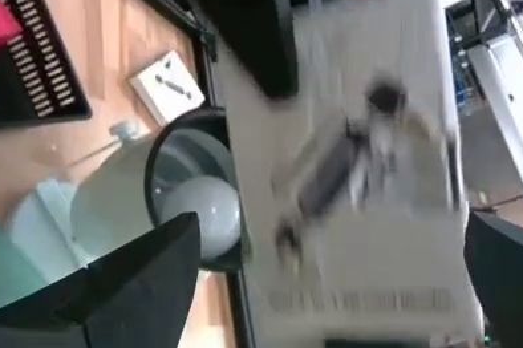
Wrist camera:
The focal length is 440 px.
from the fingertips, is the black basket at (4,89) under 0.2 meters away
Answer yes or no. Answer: no
